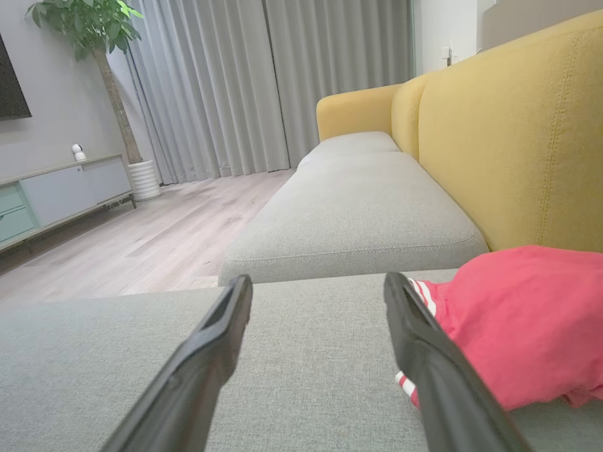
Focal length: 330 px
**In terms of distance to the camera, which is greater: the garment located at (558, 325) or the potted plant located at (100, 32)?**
potted plant

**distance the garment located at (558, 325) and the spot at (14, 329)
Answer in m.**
0.67

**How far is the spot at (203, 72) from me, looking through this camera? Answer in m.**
3.84

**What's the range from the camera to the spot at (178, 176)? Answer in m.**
4.32

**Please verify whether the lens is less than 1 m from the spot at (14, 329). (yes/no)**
Yes.

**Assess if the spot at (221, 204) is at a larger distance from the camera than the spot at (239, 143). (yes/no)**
No.

